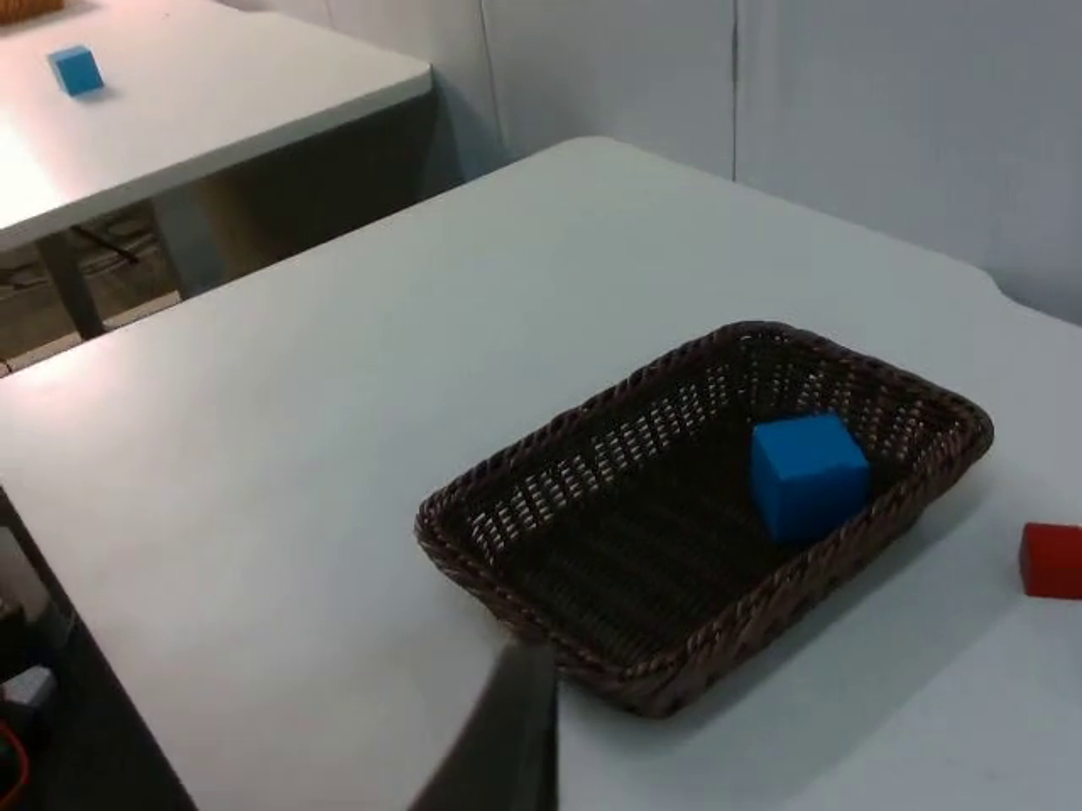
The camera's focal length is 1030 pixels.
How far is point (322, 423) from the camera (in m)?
0.76
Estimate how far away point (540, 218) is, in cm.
99.5
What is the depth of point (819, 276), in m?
0.85
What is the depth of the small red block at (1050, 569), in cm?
55.0
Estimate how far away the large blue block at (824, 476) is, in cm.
60.4
